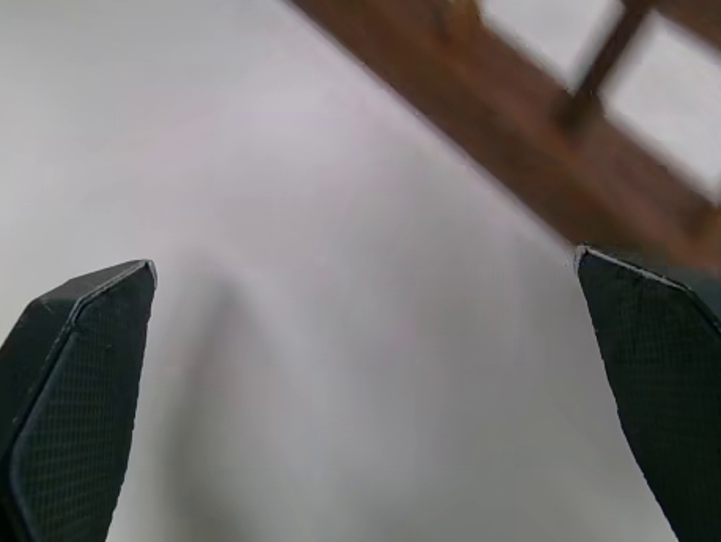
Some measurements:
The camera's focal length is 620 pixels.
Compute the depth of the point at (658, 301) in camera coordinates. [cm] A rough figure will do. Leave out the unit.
8
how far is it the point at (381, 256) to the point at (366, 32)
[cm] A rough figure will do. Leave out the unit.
7
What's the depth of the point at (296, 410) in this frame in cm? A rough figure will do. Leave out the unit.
13
